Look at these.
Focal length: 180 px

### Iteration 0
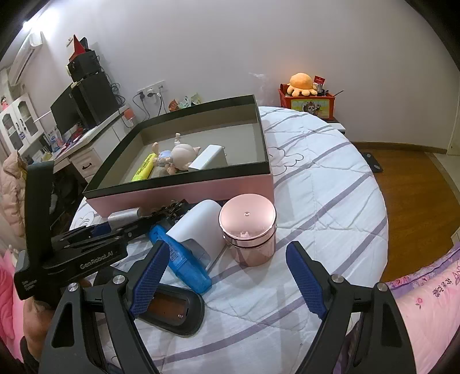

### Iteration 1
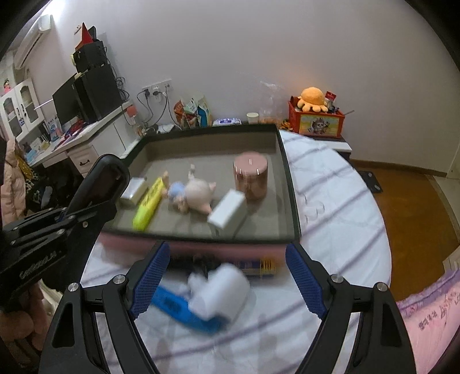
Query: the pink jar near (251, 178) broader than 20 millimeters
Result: Yes.
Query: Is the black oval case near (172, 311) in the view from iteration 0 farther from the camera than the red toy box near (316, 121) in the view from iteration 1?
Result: No.
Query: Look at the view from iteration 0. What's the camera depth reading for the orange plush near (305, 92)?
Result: 825 millimeters.
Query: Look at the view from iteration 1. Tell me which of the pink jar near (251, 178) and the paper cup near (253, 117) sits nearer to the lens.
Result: The pink jar.
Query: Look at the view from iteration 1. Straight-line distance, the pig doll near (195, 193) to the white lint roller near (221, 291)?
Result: 131 millimeters.
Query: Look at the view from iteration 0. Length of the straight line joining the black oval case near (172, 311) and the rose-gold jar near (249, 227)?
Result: 103 millimeters.
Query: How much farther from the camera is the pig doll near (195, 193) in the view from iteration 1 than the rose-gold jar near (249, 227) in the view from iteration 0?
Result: 101 millimeters.
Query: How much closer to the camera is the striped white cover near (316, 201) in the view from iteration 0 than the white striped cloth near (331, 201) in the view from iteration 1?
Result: 46 millimeters.
